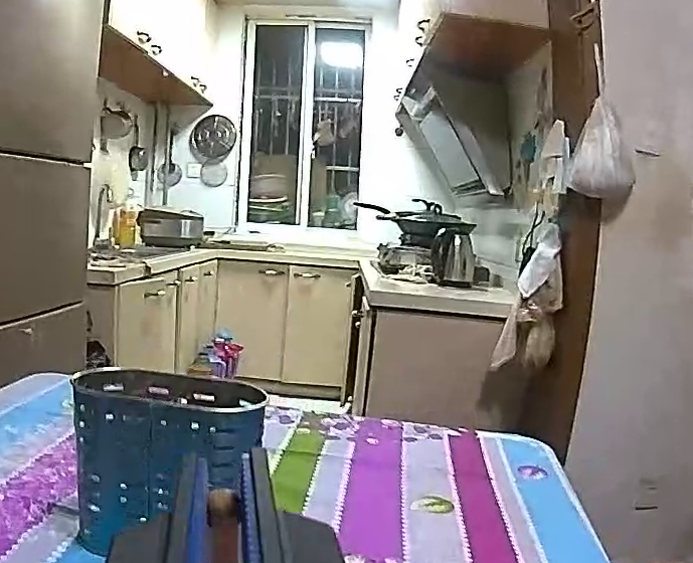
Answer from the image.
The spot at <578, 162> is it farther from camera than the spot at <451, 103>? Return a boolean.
false
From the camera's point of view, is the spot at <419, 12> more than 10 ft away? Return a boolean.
false
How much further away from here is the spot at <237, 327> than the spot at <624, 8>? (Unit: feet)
Around 6.1 ft deeper.
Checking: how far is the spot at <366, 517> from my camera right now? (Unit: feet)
Close to 1.8 ft.
